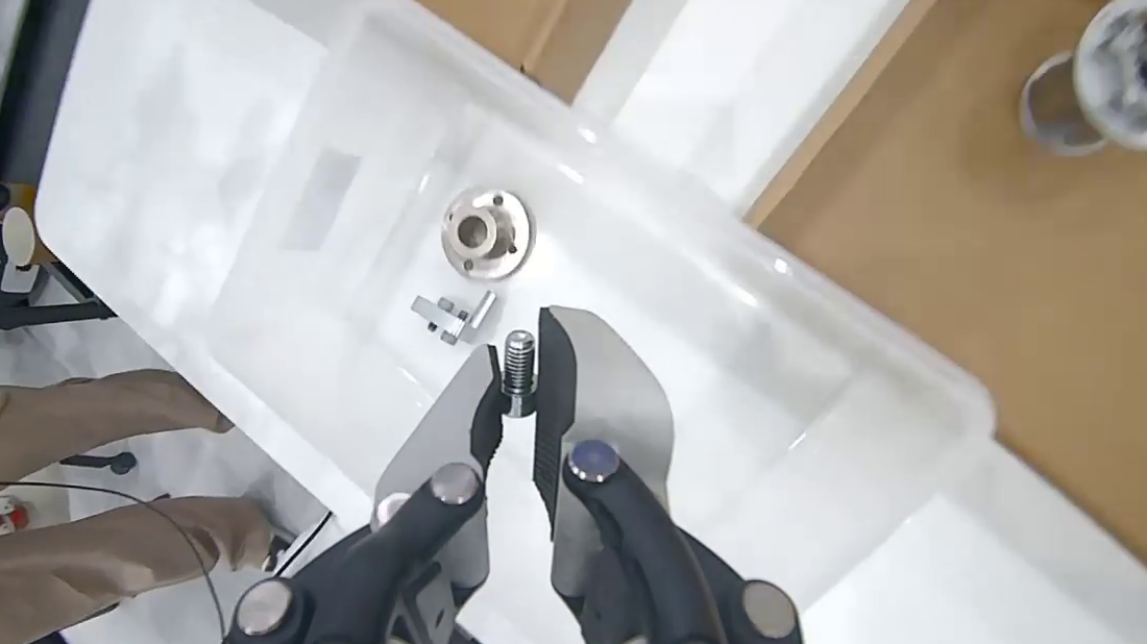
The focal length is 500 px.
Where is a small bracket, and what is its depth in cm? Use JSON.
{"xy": [453, 316], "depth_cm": 30.6}
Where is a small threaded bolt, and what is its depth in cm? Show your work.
Position in the image: (518, 369)
Opposite edges: (519, 329), (519, 418)
Apparent size = 418 − 329 = 89 px
Physical size ≈ 2.1 cm
Distance from the camera = focal length × physical size ÷ apparent size = 500 × 2.1 ÷ 89 = 11.8 cm
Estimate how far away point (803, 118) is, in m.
0.24
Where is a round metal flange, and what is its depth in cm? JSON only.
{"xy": [489, 234], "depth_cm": 28.1}
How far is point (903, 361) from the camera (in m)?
0.18
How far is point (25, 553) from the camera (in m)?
0.70
